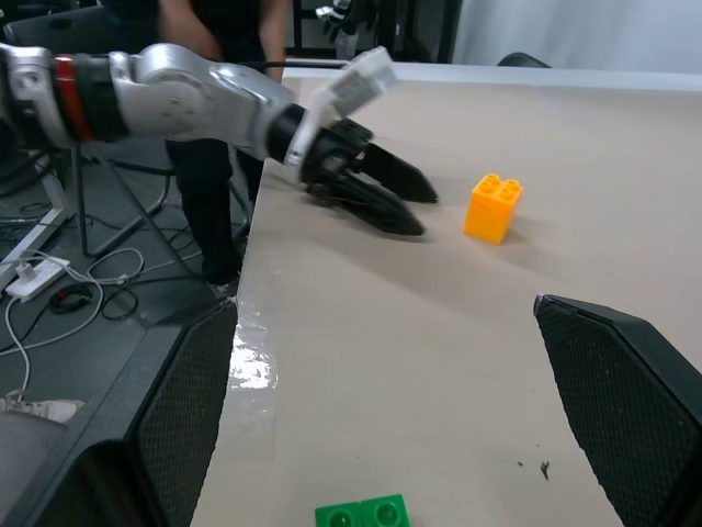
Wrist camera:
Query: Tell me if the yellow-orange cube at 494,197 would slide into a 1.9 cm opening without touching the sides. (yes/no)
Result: No.
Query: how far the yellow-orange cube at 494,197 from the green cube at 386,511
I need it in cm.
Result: Approx. 22.6 cm.
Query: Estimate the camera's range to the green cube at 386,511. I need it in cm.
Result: Approx. 14.8 cm.
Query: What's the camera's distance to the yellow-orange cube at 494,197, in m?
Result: Approx. 0.307 m.
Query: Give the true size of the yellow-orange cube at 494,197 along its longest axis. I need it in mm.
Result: Approx. 45 mm.
